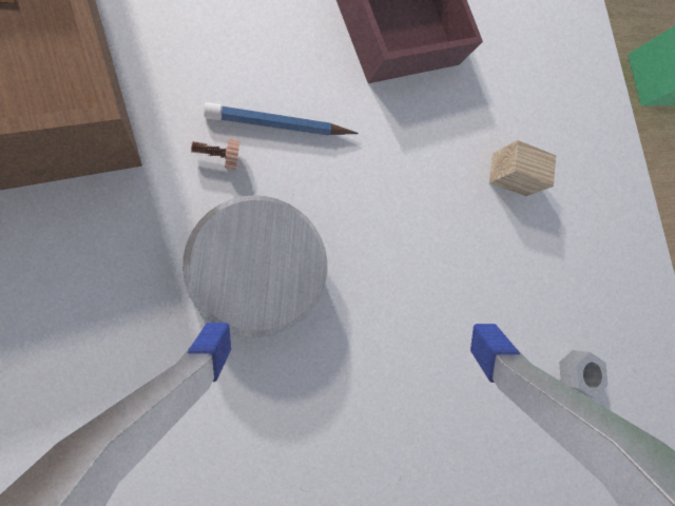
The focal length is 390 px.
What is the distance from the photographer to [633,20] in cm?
187.9

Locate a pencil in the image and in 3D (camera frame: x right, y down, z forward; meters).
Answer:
[272,120], at (-0.045, -0.092, 0.269)

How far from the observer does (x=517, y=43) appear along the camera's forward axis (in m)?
0.366

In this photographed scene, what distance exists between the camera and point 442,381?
0.960 ft

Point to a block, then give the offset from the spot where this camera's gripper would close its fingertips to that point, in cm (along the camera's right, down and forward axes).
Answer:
[522, 169], offset (14.1, -10.1, 14.7)

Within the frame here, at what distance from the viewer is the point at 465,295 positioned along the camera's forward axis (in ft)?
1.016

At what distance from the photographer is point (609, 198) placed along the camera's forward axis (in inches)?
14.79

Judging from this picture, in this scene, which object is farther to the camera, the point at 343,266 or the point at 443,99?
the point at 443,99

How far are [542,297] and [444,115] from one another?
0.177 meters

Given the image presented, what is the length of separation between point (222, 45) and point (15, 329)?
0.724 feet

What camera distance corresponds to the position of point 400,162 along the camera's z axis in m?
0.308

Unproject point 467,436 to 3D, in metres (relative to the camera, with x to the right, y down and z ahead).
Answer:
(0.098, 0.139, 0.293)

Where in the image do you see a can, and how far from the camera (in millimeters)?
(255, 266), 226 millimeters

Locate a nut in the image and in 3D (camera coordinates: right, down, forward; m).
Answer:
(591, 372), at (0.216, 0.102, 0.329)

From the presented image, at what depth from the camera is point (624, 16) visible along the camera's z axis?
1.863 metres

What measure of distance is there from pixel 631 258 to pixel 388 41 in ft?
1.002

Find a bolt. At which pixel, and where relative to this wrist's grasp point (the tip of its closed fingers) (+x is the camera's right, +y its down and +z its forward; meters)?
[219, 152], offset (-0.082, -0.100, 0.092)

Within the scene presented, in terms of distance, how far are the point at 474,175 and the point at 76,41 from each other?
0.299m

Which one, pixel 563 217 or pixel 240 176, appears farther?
pixel 563 217

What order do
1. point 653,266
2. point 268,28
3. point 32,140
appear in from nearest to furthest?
point 32,140
point 268,28
point 653,266

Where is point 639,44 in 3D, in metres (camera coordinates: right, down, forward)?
(1.456, -1.004, 1.869)

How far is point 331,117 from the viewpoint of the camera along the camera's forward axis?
0.965ft

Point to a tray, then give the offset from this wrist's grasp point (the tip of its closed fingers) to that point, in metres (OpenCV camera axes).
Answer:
(409,33), offset (0.055, -0.219, 0.164)
